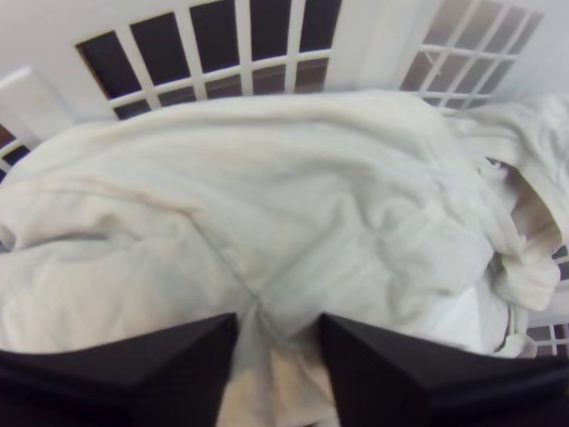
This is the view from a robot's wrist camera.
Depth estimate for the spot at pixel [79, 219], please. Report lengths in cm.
roughly 10.9 cm

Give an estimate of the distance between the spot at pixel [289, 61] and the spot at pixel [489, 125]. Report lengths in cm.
roughly 13.4 cm

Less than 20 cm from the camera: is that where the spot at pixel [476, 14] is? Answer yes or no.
yes

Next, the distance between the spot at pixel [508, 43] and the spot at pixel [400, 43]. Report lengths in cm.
roughly 7.6 cm

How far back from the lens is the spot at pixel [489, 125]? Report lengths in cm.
roughly 17.7 cm

